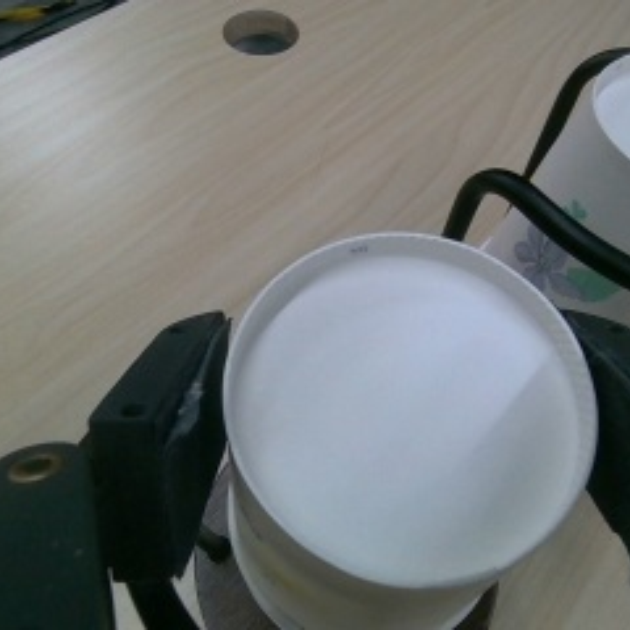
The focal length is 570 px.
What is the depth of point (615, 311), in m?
0.151
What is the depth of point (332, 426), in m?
0.080
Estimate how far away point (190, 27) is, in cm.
36.8
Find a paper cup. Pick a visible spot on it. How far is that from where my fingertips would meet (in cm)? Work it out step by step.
Where the fingertips would meet: pixel (385, 352), depth ≈ 11.4 cm
Paper cup: pixel (410, 395), depth ≈ 8.3 cm
Ahead = object depth - fingertip depth = 8.3 - 11.4 = -3.1 cm
Right of the fingertips ≈ 0.1 cm
Down from the fingertips ≈ 0.4 cm
Distance = √(ahead² + right² + down²) = √((-3.1)² + 0.1² + 0.4²) = 3.1 cm
